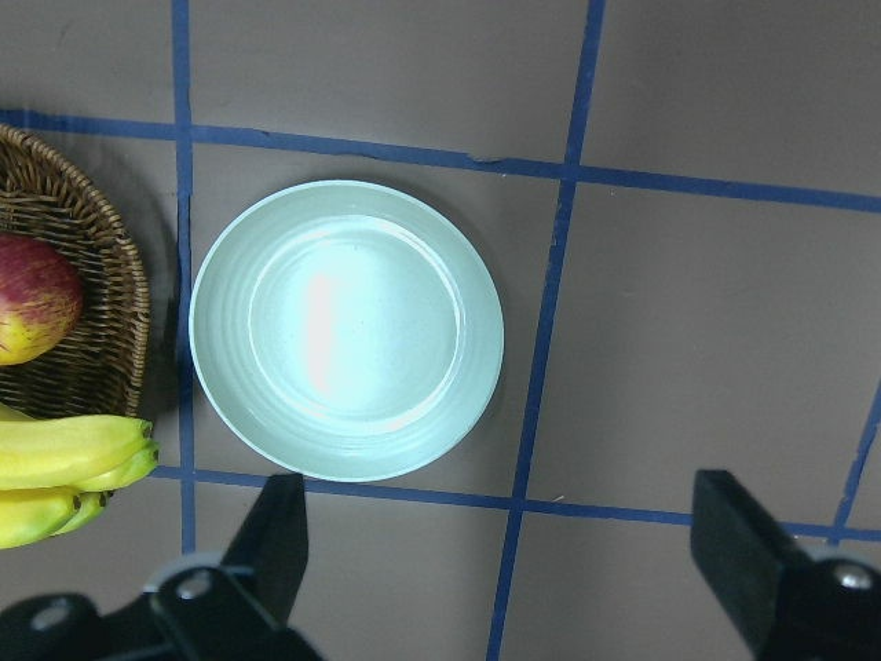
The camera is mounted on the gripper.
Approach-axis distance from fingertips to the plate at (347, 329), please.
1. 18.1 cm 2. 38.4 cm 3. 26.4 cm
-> 3
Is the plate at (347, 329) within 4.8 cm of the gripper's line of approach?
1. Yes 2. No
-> 2
